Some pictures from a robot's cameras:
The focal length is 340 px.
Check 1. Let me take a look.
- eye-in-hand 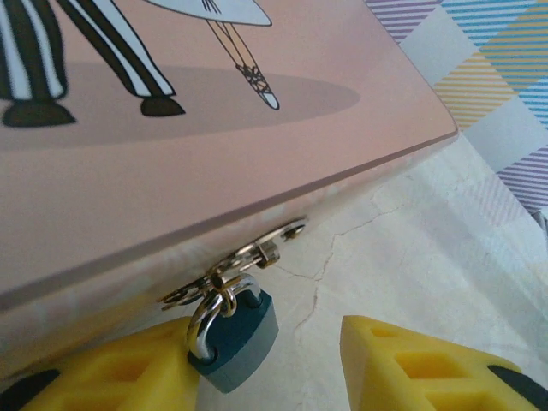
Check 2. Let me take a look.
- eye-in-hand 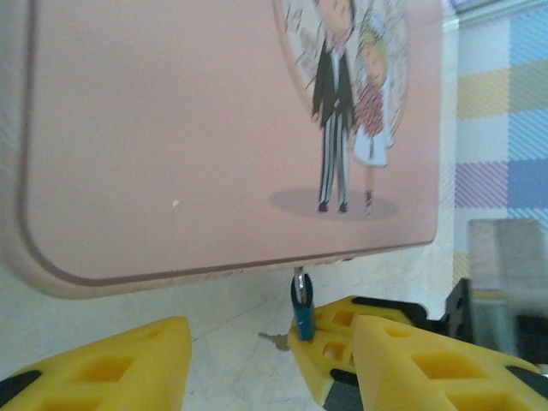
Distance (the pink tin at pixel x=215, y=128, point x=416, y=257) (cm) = 44
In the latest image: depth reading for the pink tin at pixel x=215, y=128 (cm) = 8
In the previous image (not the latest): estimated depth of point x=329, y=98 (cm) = 9
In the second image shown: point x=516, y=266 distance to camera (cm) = 11
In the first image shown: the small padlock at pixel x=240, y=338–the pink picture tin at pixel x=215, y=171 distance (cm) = 4
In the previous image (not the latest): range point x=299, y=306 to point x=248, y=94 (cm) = 11
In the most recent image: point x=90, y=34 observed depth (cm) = 6
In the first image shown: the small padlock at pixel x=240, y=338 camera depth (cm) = 8
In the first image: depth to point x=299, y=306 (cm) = 15
